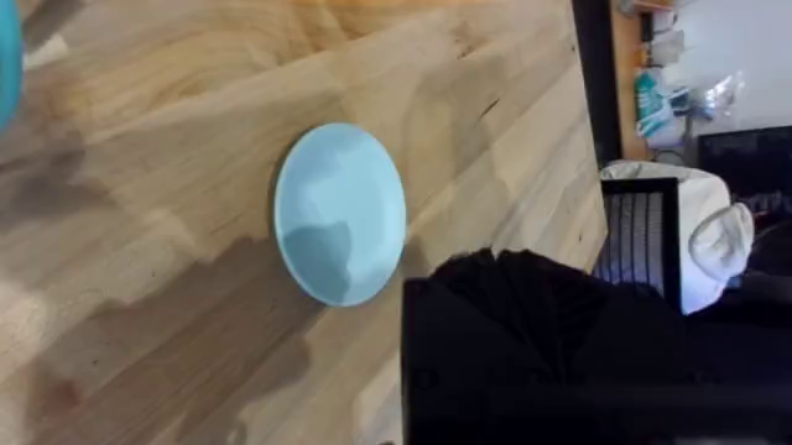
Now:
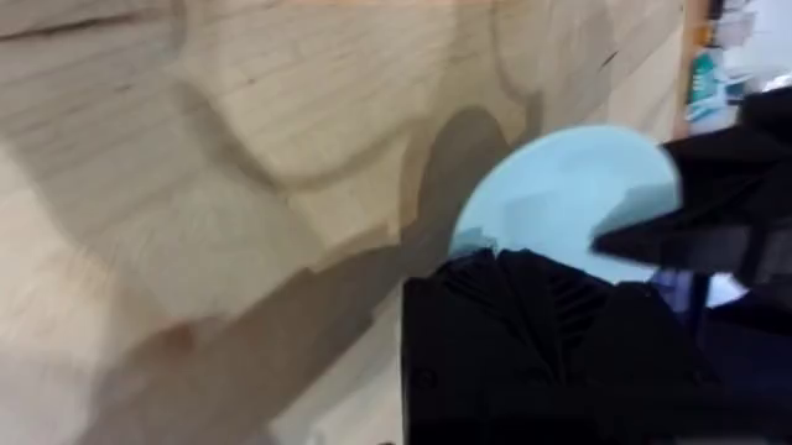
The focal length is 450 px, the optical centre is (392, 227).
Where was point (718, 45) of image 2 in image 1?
[655, 64]
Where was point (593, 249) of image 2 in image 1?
hidden
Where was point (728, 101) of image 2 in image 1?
[674, 113]
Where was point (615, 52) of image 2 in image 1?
[496, 100]
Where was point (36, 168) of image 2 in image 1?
out of view
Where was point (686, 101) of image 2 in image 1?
[635, 119]
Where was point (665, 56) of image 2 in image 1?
[563, 92]
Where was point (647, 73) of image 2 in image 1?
[544, 110]
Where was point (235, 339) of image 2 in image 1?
[118, 388]
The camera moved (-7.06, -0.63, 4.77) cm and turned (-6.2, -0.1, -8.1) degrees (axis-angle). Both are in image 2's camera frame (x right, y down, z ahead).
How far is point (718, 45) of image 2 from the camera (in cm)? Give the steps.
In image 1: (655, 64)
Lens distortion: small
Corrected for the turn = (655, 64) rotated by (6.2, 0.1, 8.1) degrees = (692, 48)
Disparity in x = 692 - 718 = -26 px
Pixels from centre = 692 - 392 = 300 px
Depth = (focal length * move right - pixels from centre * move ahead) / disparity = (450 * (-7.06) - 300 * 4.77) / (-26) = (-3177 - 1431) / (-26) = -4608 / (-26) = 177.2 cm
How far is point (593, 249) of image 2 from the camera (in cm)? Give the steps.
In image 1: hidden, so can't triangulate
Depth by eye ≈ 23.5 cm
